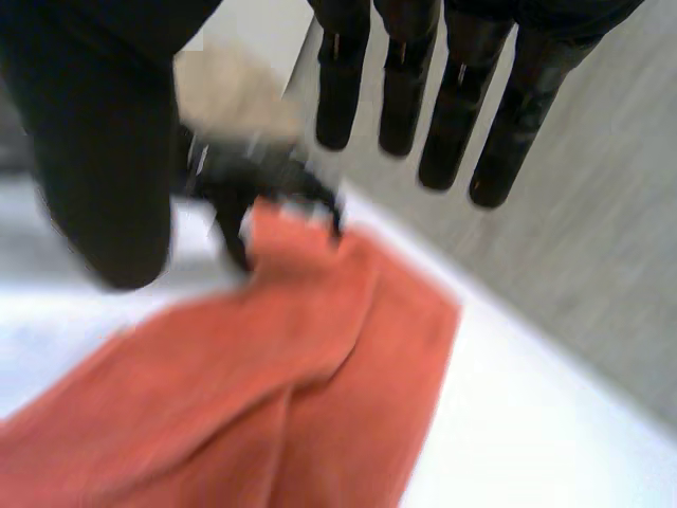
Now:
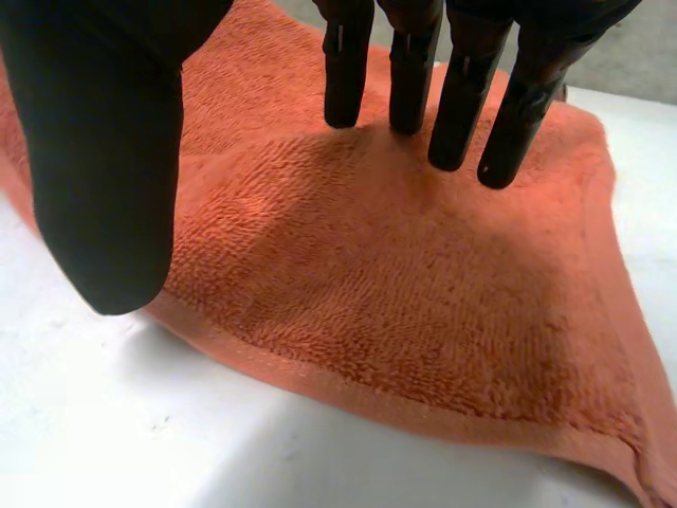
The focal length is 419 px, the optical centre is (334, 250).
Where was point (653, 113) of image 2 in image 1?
[580, 371]
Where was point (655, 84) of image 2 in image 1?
[597, 341]
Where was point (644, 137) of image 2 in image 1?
[552, 402]
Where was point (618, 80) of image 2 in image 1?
[574, 326]
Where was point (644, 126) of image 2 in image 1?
[560, 388]
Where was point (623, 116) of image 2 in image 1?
[554, 371]
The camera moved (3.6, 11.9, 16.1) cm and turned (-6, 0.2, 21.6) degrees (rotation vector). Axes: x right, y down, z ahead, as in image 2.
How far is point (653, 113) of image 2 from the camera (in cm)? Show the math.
Same point in image 1: (580, 371)
Lens distortion: small
Corrected for the turn = (580, 371) rotated by (6, -0.2, -21.6) degrees = (594, 229)
Disparity in y = 229 - 113 = 116 px
Pixels from centre = 229 - 250 = -21 px
Depth = (focal length * move down - pixels from centre * move ahead) / disparity = (419 * 11.9 - (-21) * 16.1) / 116 = (4986.1 - (-338.1)) / 116 = 5324.2 / 116 = 45.9 cm
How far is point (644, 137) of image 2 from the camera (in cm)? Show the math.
Same point in image 1: (552, 402)
Lens distortion: small
Corrected for the turn = (552, 402) rotated by (6, -0.2, -21.6) degrees = (577, 267)
Disparity in y = 267 - 137 = 130 px
Pixels from centre = 267 - 250 = 17 px
Depth = (focal length * move down - pixels from centre * move ahead) / disparity = (419 * 11.9 - 17 * 16.1) / 130 = (4986.1 - 273.7) / 130 = 4712.4 / 130 = 36.2 cm
